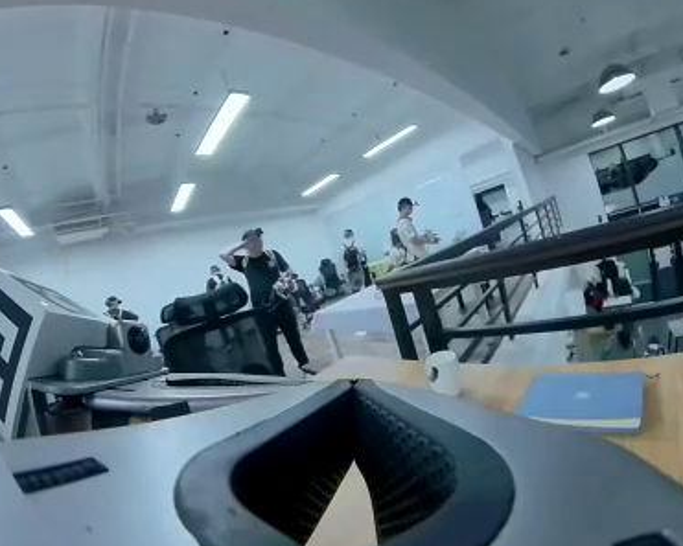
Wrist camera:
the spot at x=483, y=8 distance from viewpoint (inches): 77.2
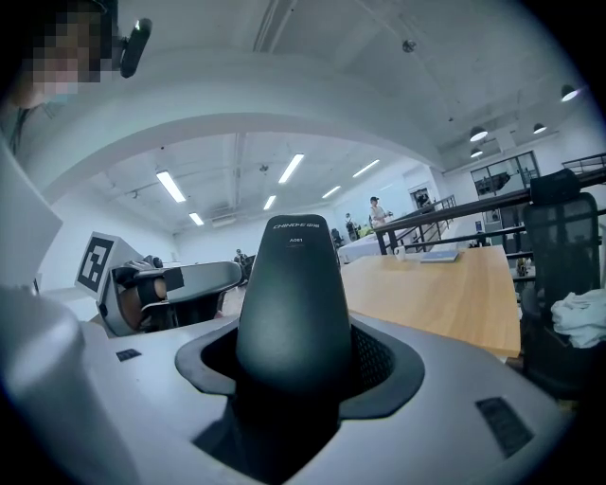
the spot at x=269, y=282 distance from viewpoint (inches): 3.7
